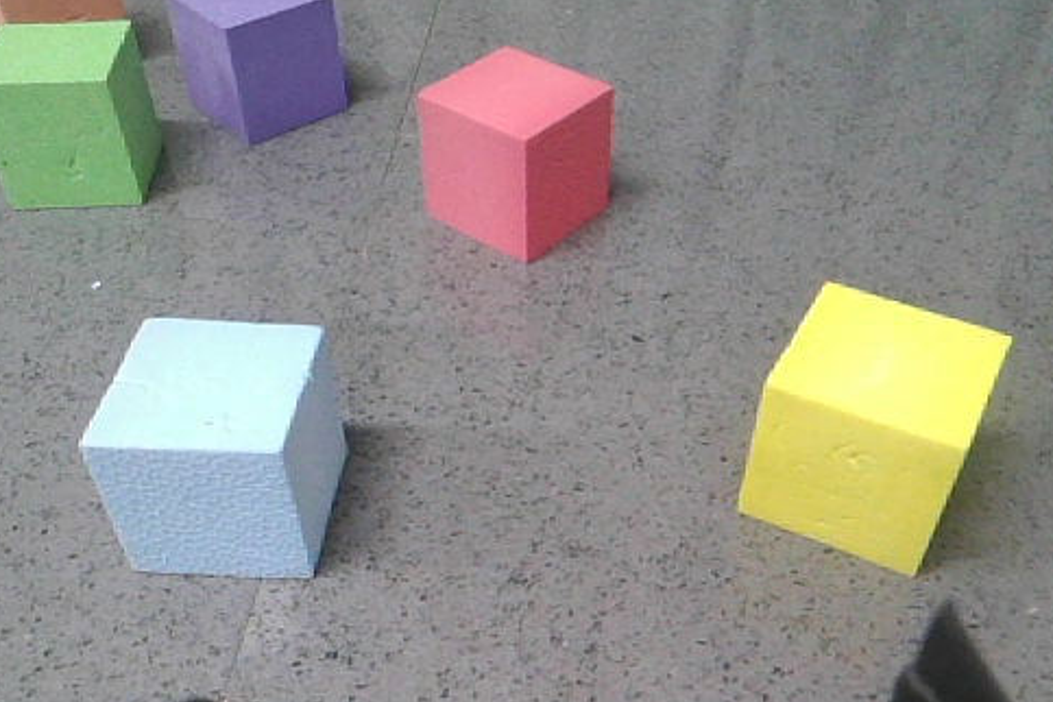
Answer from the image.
Operator: the red cube located at column 513, row 127 how wide
Options: 8 cm | 4 cm
Robot: 8 cm
Operator: What is the true 3D distance from the green cube located at column 57, row 90 to the red cube located at column 513, row 127?
Options: 20 cm | 12 cm
Robot: 20 cm
